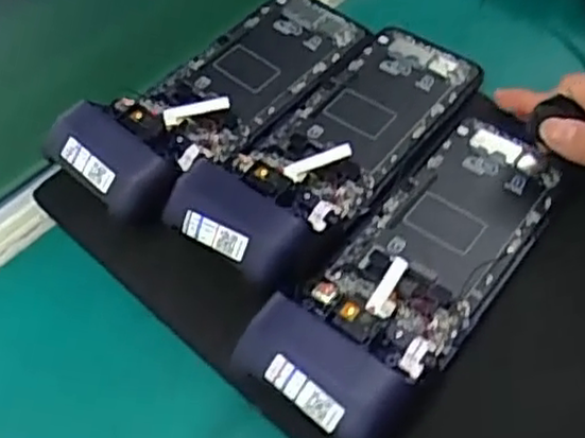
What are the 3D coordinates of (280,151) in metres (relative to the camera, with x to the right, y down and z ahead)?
(-0.007, -0.041, 0.455)

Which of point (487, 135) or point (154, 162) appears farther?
point (487, 135)

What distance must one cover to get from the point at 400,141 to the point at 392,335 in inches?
5.32

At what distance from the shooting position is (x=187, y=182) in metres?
0.40

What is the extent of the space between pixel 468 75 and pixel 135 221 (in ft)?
0.76

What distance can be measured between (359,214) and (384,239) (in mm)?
22

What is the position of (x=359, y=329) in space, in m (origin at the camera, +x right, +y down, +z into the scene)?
(0.031, 0.051, 0.356)

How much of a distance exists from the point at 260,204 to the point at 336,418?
118 mm

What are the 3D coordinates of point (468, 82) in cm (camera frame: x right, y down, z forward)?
(11.1, -8.6, 47.8)

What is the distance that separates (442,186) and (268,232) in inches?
4.49

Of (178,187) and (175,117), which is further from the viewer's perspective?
(175,117)

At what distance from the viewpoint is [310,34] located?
510 millimetres

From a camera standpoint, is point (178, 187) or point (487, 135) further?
point (487, 135)

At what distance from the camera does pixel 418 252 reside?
1.347 ft

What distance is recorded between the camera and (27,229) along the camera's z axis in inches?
18.32

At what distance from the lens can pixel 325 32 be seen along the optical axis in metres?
0.51

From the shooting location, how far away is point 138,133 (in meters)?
0.43

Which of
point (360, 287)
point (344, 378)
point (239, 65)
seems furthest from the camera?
point (239, 65)

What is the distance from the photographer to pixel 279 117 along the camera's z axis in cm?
47.5

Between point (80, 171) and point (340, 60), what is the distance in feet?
0.61

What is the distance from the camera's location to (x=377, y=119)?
46.7 cm

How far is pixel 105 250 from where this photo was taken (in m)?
0.43

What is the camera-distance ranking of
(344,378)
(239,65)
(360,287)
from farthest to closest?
1. (239,65)
2. (360,287)
3. (344,378)
